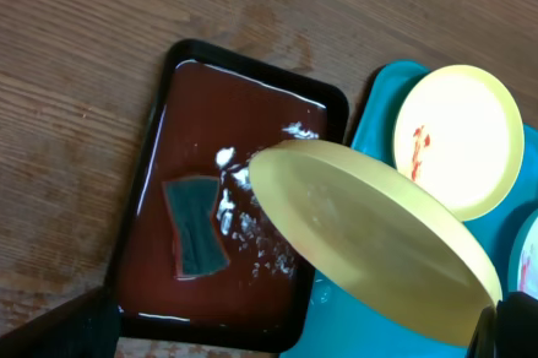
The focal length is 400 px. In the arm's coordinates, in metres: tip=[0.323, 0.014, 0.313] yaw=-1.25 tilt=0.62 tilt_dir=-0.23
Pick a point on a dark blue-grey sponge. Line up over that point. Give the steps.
Dark blue-grey sponge: pixel (196, 228)
Going straight down, the gripper lands at: (194, 220)
Offset right in the picture ≈ 0.003 m
Offset up in the picture ≈ -0.008 m
Picture right, in the arm's axes = (cos(yaw), sin(yaw)) = (cos(-1.25), sin(-1.25)) = (0.315, -0.949)
Picture up, in the arm's axes = (-sin(yaw), cos(yaw)) = (0.949, 0.315)
Move = offset right × picture right + offset up × picture up = 0.003 × (0.315, -0.949) + (-0.008) × (0.949, 0.315) = (-0.007, -0.005) m
New position = tip + move = (0.323, 0.014) + (-0.007, -0.005) = (0.316, 0.009) m
Distance to move = √((-0.007)² + (-0.005)²) = 0.009 m
Lined up before the move (within 0.02 m)? 0.009 < 0.02, so yes
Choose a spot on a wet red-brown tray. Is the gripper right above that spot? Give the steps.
Wet red-brown tray: pixel (222, 106)
Going straight down, the gripper lands at: (194, 220)
Offset right in the picture ≈ 0.025 m
Offset up in the picture ≈ 0.115 m
Picture right, in the arm's axes = (cos(yaw), sin(yaw)) = (cos(-1.25), sin(-1.25)) = (0.315, -0.949)
Picture up, in the arm's axes = (-sin(yaw), cos(yaw)) = (0.949, 0.315)
Move = offset right × picture right + offset up × picture up = 0.025 × (0.315, -0.949) + 0.115 × (0.949, 0.315) = (0.117, 0.013) m
New position = tip + move = (0.323, 0.014) + (0.117, 0.013) = (0.440, 0.027) m
Distance to move = √(0.117² + 0.013²) = 0.118 m
Lined up (within 0.02 m)? 0.118 ≥ 0.02, so no
